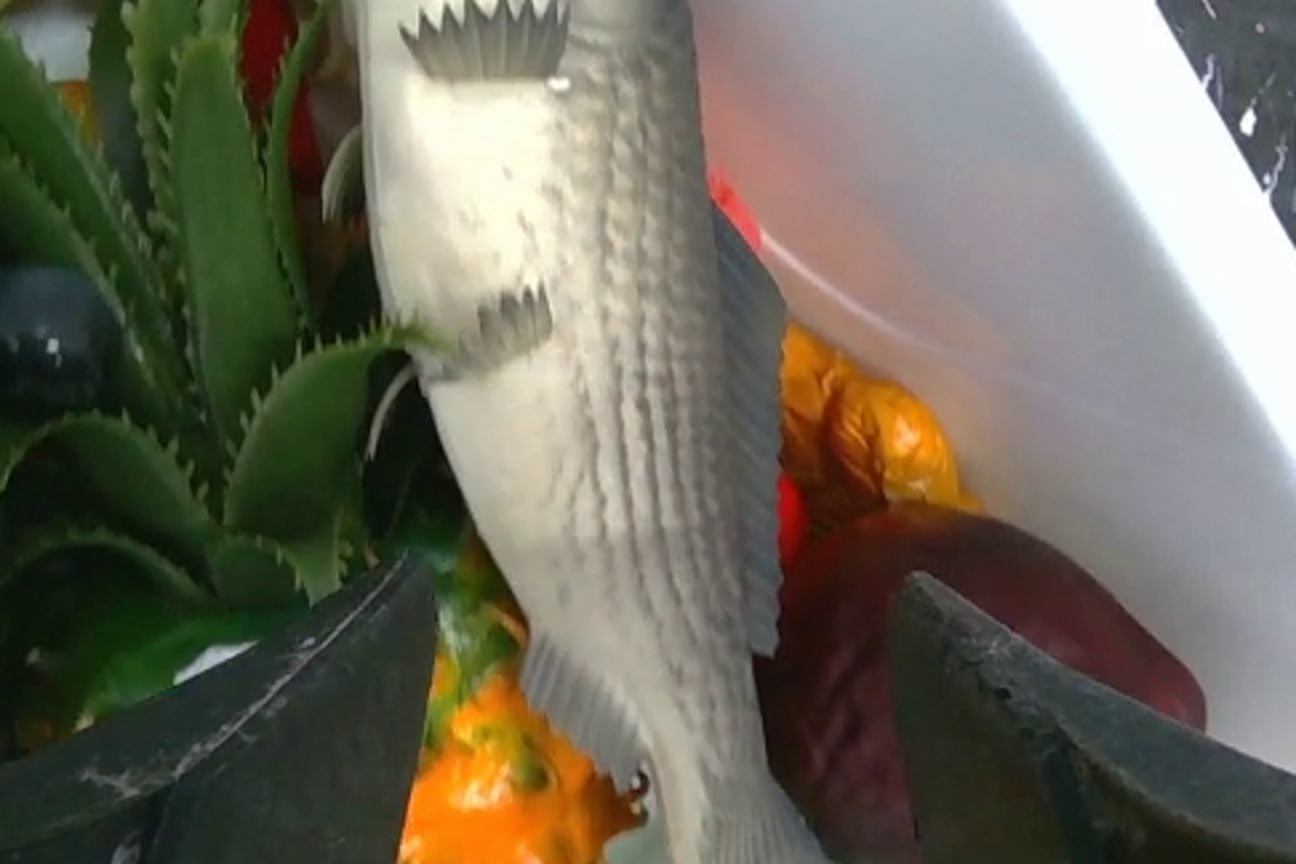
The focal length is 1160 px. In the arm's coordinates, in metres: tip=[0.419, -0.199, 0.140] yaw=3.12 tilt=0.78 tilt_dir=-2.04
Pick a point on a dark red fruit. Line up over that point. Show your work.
Dark red fruit: at (846, 694)
Spot straight below the gripper: (613, 564)
Gap right in the picture ≈ 0.047 m
Gap up in the picture ≈ -0.033 m
Picture right, in the arm's axes = (cos(yaw), sin(yaw)) = (cos(3.12), sin(3.12)) = (-1.000, 0.022)
Picture up, in the arm's axes = (-sin(yaw), cos(yaw)) = (-0.022, -1.000)
Move = gap right × picture right + gap up × picture up = 0.047 × (-1.000, 0.022) + (-0.033) × (-0.022, -1.000) = (-0.046, 0.034) m
Goal = tip + move = (0.419, -0.199) + (-0.046, 0.034) = (0.373, -0.165) m
Distance to move = √((-0.046)² + 0.034²) = 0.057 m
Lined up before moving (within 0.02 m)? 0.057 ≥ 0.02, so no
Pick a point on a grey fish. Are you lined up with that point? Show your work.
Grey fish: at (574, 254)
Spot straight below the gripper: (613, 564)
Gap right in the picture ≈ -0.006 m
Gap up in the picture ≈ 0.043 m
Picture right, in the arm's axes = (cos(yaw), sin(yaw)) = (cos(3.12), sin(3.12)) = (-1.000, 0.022)
Picture up, in the arm's axes = (-sin(yaw), cos(yaw)) = (-0.022, -1.000)
Move = gap right × picture right + gap up × picture up = -0.006 × (-1.000, 0.022) + 0.043 × (-0.022, -1.000) = (0.005, -0.043) m
Goal = tip + move = (0.419, -0.199) + (0.005, -0.043) = (0.424, -0.242) m
Distance to move = √(0.005² + (-0.043)²) = 0.043 m
Lined up (within 0.02 m)? 0.043 ≥ 0.02, so no
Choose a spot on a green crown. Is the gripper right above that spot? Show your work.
Green crown: at (201, 254)
Spot straight below the gripper: (613, 564)
Gap right in the picture ≈ -0.051 m
Gap up in the picture ≈ 0.044 m
Picture right, in the arm's axes = (cos(yaw), sin(yaw)) = (cos(3.12), sin(3.12)) = (-1.000, 0.022)
Picture up, in the arm's axes = (-sin(yaw), cos(yaw)) = (-0.022, -1.000)
Move = gap right × picture right + gap up × picture up = -0.051 × (-1.000, 0.022) + 0.044 × (-0.022, -1.000) = (0.050, -0.045) m
Goal = tip + move = (0.419, -0.199) + (0.050, -0.045) = (0.469, -0.244) m
Distance to move = √(0.050² + (-0.045)²) = 0.067 m
Lined up (within 0.02 m)? 0.067 ≥ 0.02, so no
